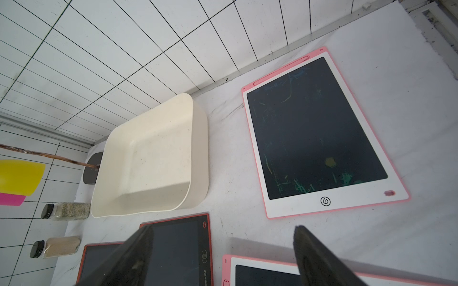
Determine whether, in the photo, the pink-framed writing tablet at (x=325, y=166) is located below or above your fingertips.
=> In the photo, the pink-framed writing tablet at (x=325, y=166) is above the fingertips.
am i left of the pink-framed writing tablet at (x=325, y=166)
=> yes
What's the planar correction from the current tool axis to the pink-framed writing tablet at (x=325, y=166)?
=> Shift 6.5 in to the right and 2.4 in down.
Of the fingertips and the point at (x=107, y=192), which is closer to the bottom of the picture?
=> The fingertips are nearer the bottom of the picture than the point at (x=107, y=192).
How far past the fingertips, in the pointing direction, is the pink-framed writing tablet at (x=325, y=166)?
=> Roughly 6.2 in ahead of the tips.
